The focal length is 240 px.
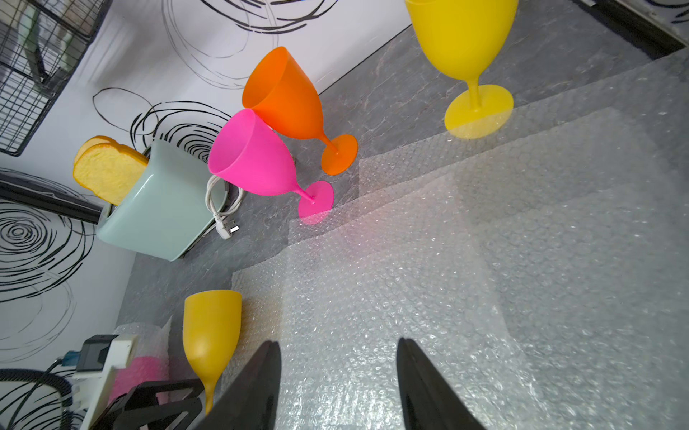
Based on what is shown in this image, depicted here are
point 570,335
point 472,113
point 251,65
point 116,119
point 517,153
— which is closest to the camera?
point 570,335

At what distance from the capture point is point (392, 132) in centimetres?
36.7

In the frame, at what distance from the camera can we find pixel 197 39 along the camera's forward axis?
44.6 centimetres

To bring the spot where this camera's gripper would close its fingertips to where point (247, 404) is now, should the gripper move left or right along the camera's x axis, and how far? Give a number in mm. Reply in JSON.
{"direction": "left", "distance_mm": 25}

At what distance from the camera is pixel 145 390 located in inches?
12.55

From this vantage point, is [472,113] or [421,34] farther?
[472,113]

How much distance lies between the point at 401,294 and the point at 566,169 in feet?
0.645

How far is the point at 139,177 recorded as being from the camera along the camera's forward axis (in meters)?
0.457

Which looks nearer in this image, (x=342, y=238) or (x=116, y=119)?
(x=342, y=238)

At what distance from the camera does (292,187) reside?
1.114 feet

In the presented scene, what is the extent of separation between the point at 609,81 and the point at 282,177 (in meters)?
0.355

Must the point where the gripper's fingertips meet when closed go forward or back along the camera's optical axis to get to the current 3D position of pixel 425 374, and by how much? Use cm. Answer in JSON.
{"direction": "back", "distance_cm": 2.2}

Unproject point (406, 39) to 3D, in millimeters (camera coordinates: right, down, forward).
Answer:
(119, -287, 423)

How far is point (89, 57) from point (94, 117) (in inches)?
5.66

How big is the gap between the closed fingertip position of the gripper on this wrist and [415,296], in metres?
0.189

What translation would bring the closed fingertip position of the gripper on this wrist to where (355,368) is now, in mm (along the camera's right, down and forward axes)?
(19, 110, 174)

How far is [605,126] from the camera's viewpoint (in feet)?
0.740

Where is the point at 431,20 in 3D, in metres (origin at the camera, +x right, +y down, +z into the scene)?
(0.072, -0.141, 0.188)

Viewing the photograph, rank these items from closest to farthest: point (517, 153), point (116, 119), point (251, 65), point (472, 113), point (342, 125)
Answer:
point (517, 153) < point (472, 113) < point (342, 125) < point (251, 65) < point (116, 119)

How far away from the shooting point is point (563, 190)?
225 mm

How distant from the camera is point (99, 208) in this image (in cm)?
76.4

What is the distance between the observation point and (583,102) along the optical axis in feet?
0.798

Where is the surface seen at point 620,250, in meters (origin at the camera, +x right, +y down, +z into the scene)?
(0.224, 0.027, 0.191)

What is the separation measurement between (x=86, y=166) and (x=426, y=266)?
1.897ft

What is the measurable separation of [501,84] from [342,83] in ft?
0.920

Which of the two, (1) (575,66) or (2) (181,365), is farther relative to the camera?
(2) (181,365)

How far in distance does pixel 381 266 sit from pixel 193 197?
410 mm
